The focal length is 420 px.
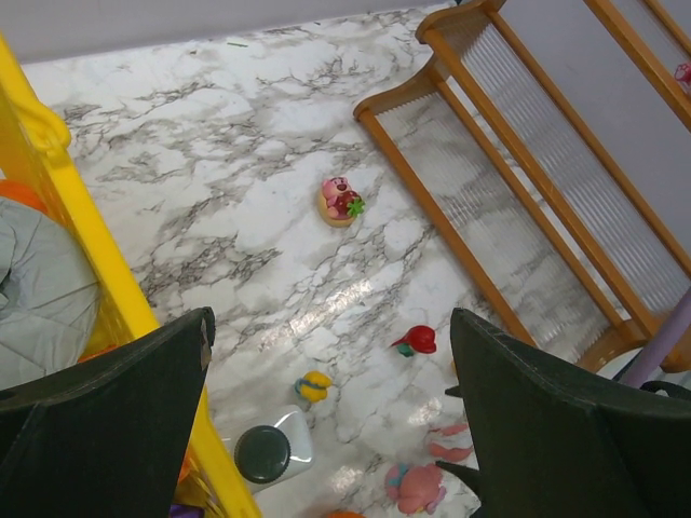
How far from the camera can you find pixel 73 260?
0.769ft

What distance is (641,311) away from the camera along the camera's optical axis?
464 mm

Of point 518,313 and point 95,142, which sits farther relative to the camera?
point 518,313

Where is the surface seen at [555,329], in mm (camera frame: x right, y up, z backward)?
(304, -96, -617)

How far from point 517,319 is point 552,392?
21.02 inches

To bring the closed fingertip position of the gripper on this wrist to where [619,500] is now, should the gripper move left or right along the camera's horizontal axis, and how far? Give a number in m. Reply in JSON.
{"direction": "right", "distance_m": 0.046}

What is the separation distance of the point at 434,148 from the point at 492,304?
0.260 m

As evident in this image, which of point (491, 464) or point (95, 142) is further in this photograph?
point (95, 142)

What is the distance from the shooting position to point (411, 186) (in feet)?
1.949

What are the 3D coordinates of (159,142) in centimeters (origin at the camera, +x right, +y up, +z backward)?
(-23.1, 14.8, -51.4)

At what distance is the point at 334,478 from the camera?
450mm

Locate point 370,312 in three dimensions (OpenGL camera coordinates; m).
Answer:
(0.028, -0.060, -0.530)

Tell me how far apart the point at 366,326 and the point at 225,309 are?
0.170 metres

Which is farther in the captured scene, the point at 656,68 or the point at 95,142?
the point at 95,142

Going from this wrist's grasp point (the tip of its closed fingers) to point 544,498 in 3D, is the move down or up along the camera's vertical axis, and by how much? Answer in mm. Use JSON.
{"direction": "down", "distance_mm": 26}

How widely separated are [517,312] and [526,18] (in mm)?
552

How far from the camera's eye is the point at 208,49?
587 mm

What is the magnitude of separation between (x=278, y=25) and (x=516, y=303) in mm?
552

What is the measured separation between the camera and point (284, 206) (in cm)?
54.1

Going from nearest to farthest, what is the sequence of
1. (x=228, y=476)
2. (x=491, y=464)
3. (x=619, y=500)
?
(x=619, y=500) → (x=491, y=464) → (x=228, y=476)

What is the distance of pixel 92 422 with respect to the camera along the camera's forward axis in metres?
0.080

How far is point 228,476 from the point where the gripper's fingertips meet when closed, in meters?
0.116

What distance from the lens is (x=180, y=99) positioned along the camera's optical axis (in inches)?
21.41

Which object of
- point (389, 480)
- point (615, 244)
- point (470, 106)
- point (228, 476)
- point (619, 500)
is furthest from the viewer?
point (470, 106)

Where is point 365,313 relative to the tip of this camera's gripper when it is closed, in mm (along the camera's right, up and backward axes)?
(28, -43, -378)

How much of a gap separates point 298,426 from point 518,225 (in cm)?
50.6

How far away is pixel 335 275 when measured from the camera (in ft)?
1.743
